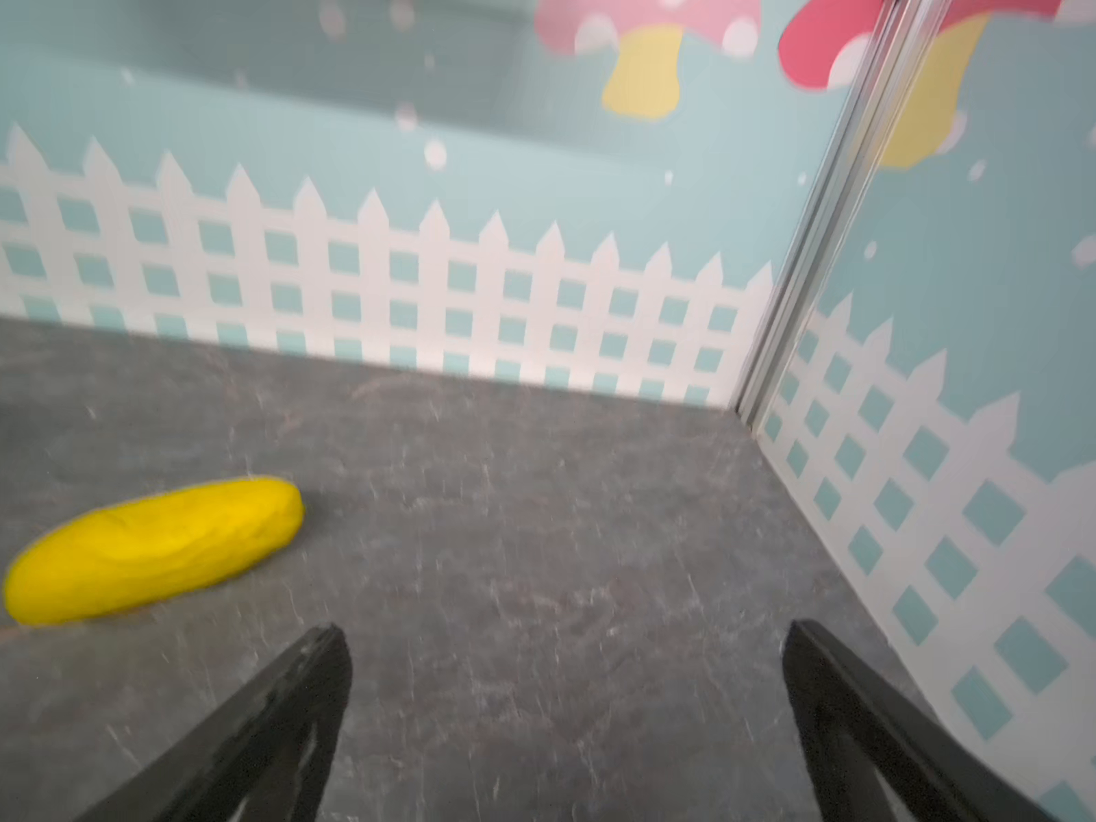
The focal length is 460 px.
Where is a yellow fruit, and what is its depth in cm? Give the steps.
Location: (150, 549)
Opposite edges: (140, 499), (165, 597)
Size in pixels = sqrt((165 - 140)^2 + (597 - 499)^2) = 101 px
Real size ≈ 4.9 cm
Distance from the camera = focal length * real size / size in pixels = 460 * 4.9 / 101 = 22.3 cm
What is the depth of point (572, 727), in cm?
23.4
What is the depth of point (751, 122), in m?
0.45
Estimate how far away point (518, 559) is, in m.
0.31
